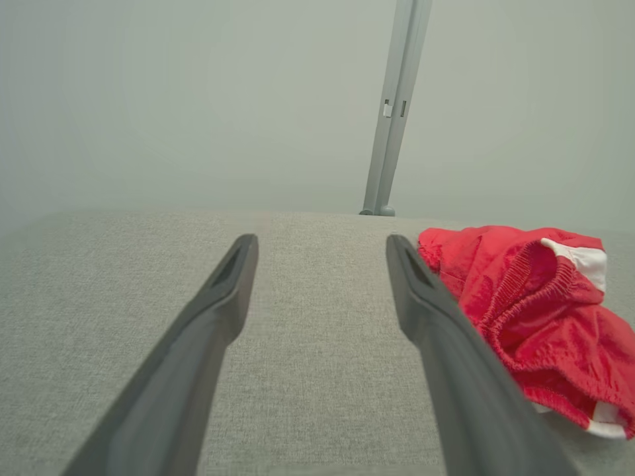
When you look at this photo, can you tell me which of the two, the spot at (144, 250) or the spot at (117, 221), is positioned farther away from the camera that took it?
Answer: spot at (117, 221)
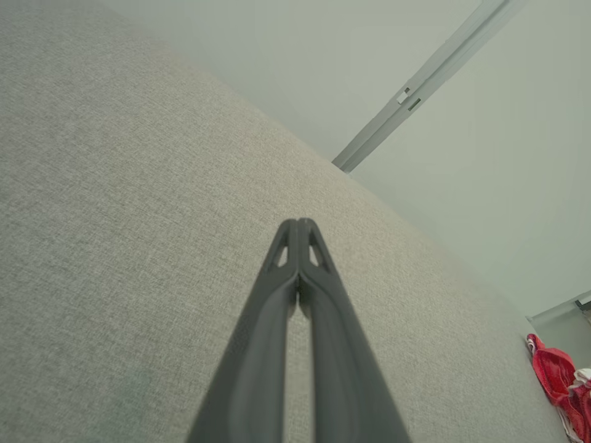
When you look at this photo, can you tell me which of the two, the spot at (343, 266) or the spot at (349, 86), is positioned farther away from the camera that took it?
Answer: spot at (349, 86)
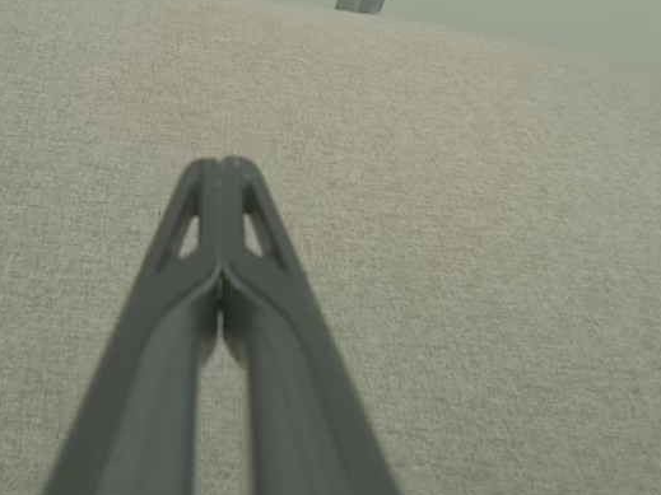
When you look at this photo, can you tell me which of the two, the spot at (600, 250) or the spot at (442, 278), is positioned farther away from the camera that took it?
Answer: spot at (600, 250)
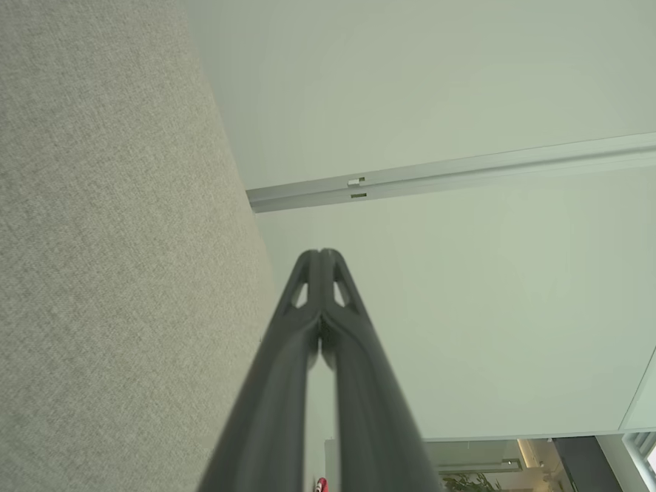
When you look at this photo, can you tell me which of the two, the spot at (236, 58) or the spot at (155, 12), is positioned farther away from the camera that took it?
Answer: spot at (236, 58)
